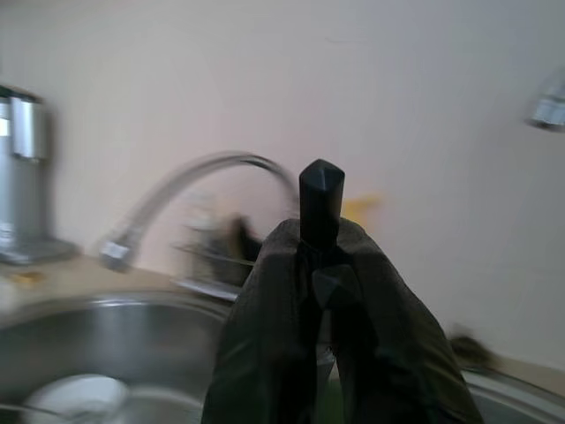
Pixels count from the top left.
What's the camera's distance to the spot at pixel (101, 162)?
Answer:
It's roughly 84.6 cm from the lens.
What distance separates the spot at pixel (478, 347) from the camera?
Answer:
44.9 cm, roughly.
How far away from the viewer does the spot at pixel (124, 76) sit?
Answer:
It's about 80.8 cm away.
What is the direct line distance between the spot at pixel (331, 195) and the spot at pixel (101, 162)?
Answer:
About 89.5 cm, straight-line.
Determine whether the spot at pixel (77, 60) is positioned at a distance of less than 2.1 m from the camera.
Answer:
yep
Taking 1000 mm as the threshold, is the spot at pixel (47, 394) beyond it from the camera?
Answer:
nope
